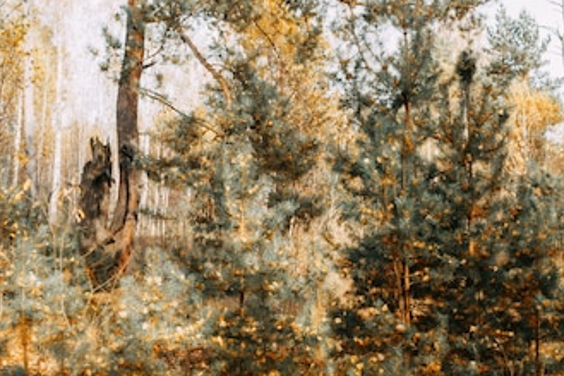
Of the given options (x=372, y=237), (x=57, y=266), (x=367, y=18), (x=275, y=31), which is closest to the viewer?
(x=57, y=266)

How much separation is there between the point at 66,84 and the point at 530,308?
57.3 feet

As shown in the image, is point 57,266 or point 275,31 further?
point 275,31

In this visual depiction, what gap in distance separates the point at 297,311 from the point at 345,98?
8.36 ft

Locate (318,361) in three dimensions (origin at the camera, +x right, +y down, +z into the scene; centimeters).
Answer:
(39, 180, 582)

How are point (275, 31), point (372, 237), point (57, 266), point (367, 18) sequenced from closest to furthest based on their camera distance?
point (57, 266) → point (372, 237) → point (367, 18) → point (275, 31)

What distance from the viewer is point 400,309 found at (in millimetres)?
6124

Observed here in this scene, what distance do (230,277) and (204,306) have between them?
0.37 metres

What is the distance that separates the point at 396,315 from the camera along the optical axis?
20.1 feet

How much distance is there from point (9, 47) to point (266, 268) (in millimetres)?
5096

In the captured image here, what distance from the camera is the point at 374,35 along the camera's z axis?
7.19m

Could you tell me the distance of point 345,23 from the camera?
7427 millimetres

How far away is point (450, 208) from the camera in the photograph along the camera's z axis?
5.82m

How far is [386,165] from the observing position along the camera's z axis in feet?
19.0

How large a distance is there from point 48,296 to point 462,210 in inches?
162

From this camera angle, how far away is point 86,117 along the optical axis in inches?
996

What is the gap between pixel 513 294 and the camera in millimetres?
5760

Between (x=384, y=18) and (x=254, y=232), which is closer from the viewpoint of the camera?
(x=254, y=232)

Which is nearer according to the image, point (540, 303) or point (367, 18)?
point (540, 303)

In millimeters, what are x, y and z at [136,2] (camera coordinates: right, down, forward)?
(-1957, -2503, 7175)

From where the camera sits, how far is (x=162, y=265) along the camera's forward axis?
4994 mm

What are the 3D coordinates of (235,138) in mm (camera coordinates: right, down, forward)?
(-532, -589, 6286)

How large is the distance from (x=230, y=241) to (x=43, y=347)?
1854 millimetres
